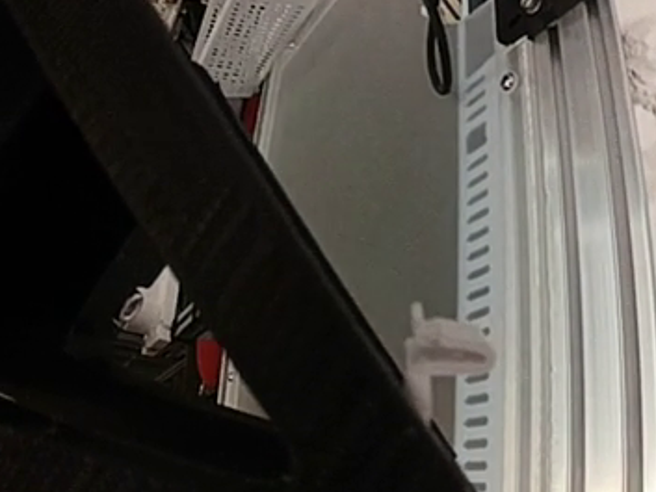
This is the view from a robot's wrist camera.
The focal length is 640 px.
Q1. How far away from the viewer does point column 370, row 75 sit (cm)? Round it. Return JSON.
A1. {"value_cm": 52}

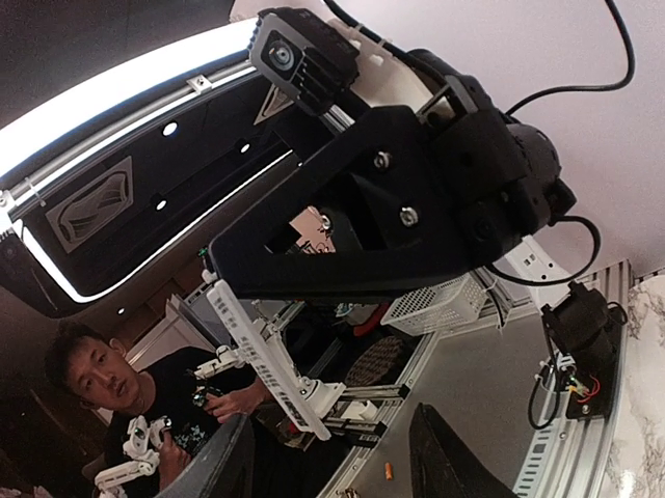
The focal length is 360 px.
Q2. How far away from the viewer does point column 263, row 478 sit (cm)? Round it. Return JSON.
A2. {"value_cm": 84}

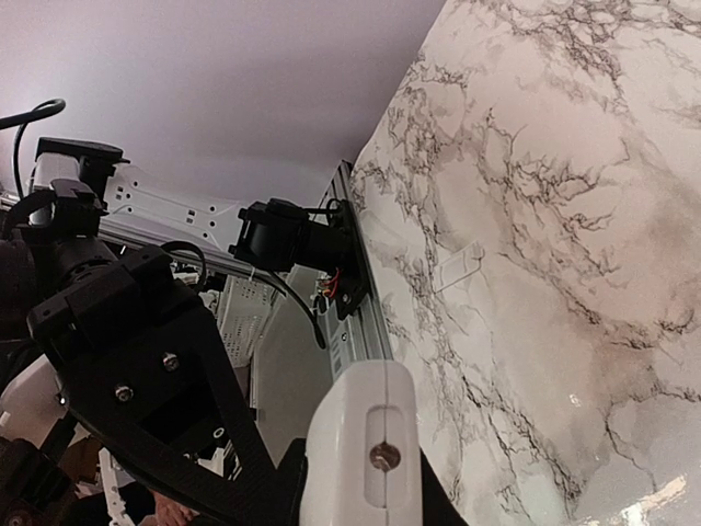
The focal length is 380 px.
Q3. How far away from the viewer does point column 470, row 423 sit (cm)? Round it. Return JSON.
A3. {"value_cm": 23}

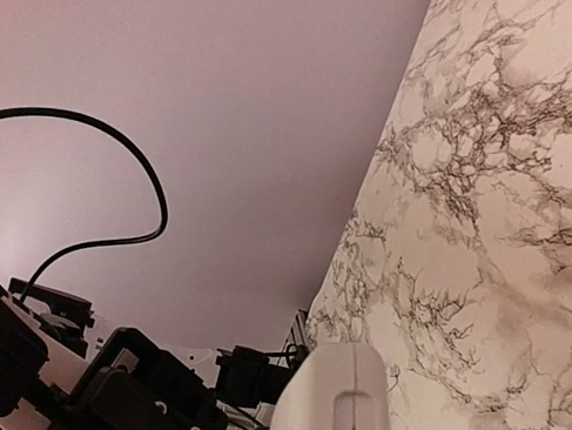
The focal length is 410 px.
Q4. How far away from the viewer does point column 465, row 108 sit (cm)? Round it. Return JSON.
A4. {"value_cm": 41}

